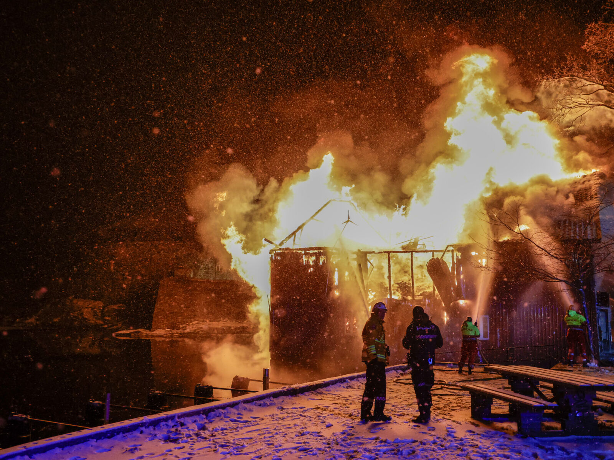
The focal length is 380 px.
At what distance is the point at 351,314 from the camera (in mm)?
22312

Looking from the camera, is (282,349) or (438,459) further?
(282,349)

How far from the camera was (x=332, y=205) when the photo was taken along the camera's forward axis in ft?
93.7

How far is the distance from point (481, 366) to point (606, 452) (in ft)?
33.4

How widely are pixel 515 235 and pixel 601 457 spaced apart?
50.4ft

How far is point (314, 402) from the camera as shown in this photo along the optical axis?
714 centimetres

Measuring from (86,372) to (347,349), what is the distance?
2336cm

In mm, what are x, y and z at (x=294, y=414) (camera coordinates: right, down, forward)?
(-212, 3046, 6250)

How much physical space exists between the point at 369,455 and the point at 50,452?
3556 mm

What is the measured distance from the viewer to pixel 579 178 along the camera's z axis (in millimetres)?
18750

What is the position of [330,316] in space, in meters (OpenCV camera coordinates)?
(1.37, 5.00, 21.97)

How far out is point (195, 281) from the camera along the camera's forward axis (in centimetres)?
5819

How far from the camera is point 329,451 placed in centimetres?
450

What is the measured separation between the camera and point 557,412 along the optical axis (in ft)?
18.4

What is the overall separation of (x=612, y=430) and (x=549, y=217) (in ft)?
50.1

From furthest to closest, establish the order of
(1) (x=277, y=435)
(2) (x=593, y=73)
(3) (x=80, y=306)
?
(3) (x=80, y=306) > (2) (x=593, y=73) > (1) (x=277, y=435)

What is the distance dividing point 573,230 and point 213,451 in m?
18.2

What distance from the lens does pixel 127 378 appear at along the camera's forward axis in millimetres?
26406

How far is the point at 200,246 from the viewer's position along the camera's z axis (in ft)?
231

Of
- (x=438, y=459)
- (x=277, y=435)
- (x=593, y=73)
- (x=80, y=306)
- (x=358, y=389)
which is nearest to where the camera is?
(x=438, y=459)

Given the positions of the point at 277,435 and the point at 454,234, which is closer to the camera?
the point at 277,435

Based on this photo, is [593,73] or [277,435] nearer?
[277,435]

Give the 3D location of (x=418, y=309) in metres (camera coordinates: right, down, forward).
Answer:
(1.89, 1.35, 6.41)
